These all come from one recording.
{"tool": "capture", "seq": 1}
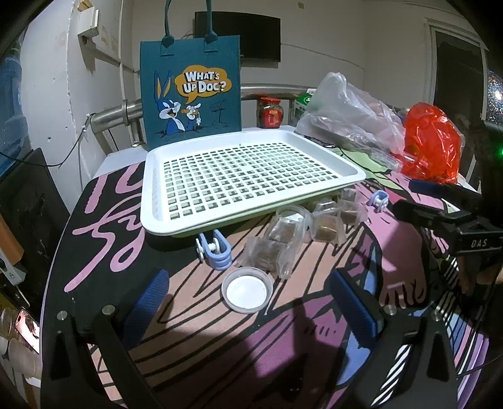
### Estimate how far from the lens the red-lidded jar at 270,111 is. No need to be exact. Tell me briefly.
Close to 54 cm.

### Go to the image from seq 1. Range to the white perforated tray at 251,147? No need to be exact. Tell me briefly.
Estimated at 39 cm.

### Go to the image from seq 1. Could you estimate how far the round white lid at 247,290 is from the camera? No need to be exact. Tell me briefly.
Approximately 15 cm.

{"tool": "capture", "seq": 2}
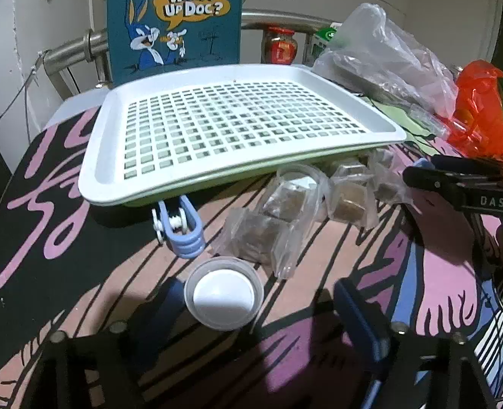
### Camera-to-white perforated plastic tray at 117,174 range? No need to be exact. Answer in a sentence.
That's 17 cm.

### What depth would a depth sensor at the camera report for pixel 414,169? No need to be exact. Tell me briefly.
About 16 cm.

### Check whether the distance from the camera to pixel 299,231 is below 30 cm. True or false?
true

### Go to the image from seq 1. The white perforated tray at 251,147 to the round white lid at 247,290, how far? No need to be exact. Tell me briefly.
Just about 31 cm.

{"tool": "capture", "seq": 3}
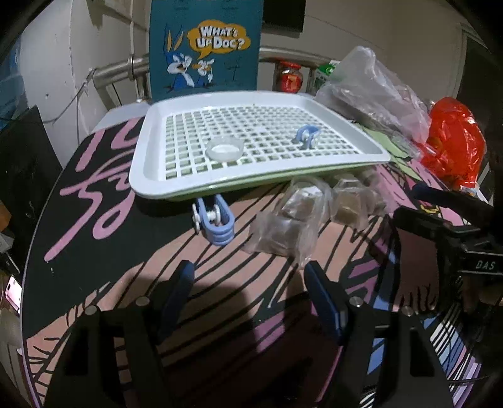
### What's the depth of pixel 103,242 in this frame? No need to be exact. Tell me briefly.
13 cm.

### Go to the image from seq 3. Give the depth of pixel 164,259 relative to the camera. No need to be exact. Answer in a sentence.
I'd estimate 13 cm.

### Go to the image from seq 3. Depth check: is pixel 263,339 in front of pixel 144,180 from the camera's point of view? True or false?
true

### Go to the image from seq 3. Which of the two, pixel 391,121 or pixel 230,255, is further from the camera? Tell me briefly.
Pixel 391,121, I'd say.

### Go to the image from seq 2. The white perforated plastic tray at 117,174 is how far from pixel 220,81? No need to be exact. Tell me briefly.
Around 23 cm, point to point.

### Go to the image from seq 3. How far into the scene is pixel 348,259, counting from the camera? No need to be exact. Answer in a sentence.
It's 14 cm away.

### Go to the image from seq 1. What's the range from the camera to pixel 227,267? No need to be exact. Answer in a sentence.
That's 17 cm.

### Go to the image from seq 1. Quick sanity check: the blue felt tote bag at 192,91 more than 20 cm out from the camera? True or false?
true

